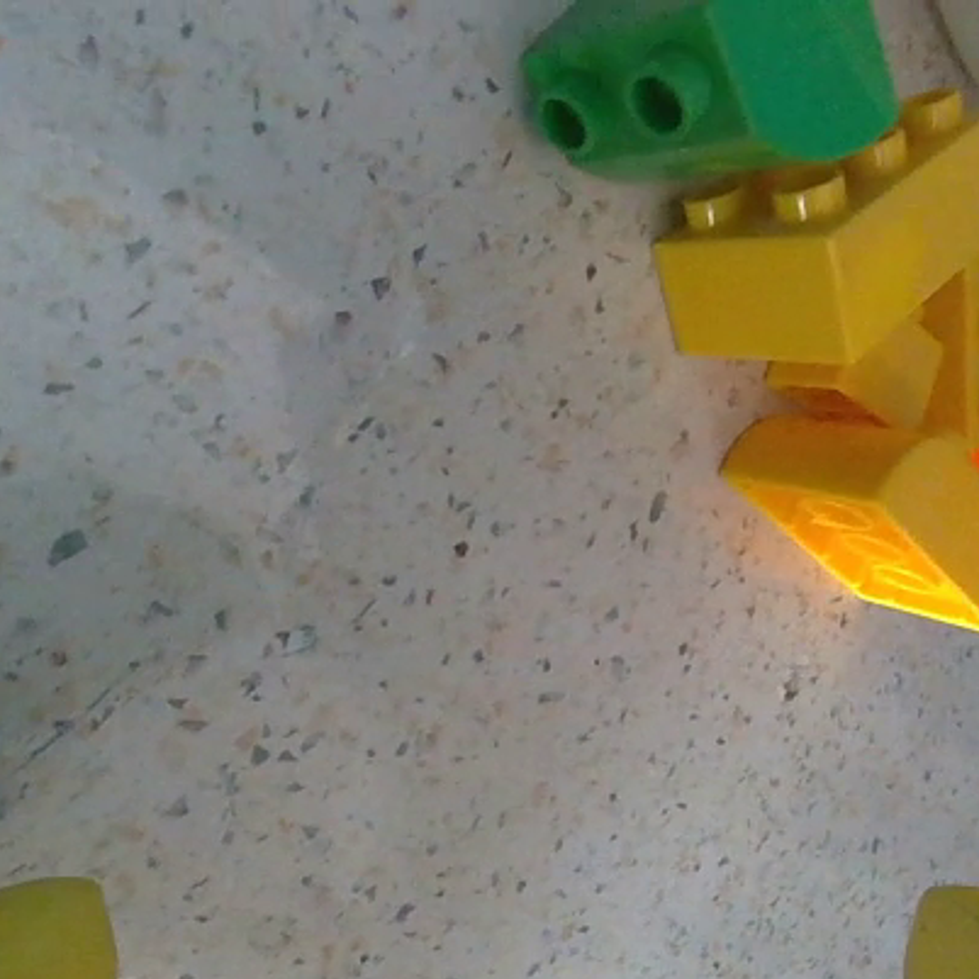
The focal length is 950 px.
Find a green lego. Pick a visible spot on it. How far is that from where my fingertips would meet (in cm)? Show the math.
Where the fingertips would meet: at (507, 931), depth ~ 9.3 cm
Green lego: at (649, 86), depth ~ 11.1 cm
Forward = object depth - fingertip depth = 11.1 - 9.3 = 1.8 cm
Right of the fingertips ~ 1.7 cm
Down from the fingertips ~ -9.3 cm
Total distance = sqrt(forward**2 + right**2 + down**2) = sqrt(1.8**2 + 1.7**2 + (-9.3)**2) = 9.6 cm
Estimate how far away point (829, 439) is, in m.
0.16
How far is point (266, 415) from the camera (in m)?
0.11
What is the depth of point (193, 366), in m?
0.11
